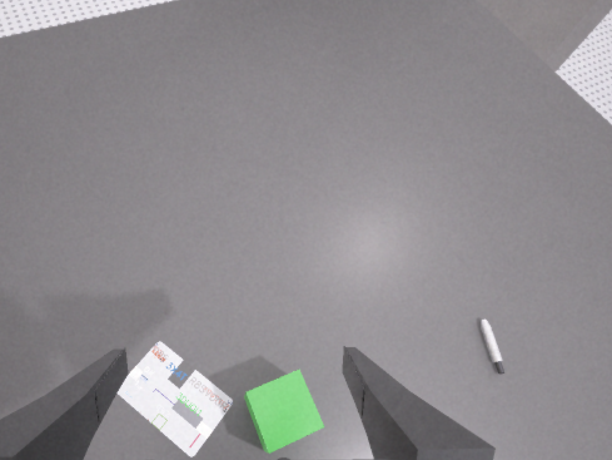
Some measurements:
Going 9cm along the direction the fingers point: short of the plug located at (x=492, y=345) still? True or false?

True.

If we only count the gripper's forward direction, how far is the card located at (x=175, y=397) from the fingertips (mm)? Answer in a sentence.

The forward offset of the card located at (x=175, y=397) from the gripper's fingertips along the gripper's pointing direction is 109mm.

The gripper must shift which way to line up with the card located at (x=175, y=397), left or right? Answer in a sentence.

Compared with the jaws, the card located at (x=175, y=397) is off to the left.

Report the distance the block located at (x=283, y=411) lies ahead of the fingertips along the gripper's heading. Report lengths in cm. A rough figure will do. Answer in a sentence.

The along-axis distance from the fingertips to the block located at (x=283, y=411) works out to 7cm.

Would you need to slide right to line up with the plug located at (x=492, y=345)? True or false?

True.

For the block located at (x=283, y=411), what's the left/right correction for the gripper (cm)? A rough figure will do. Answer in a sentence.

Lining my fingers up with the block located at (x=283, y=411) takes a sideways move of 3cm to the right.

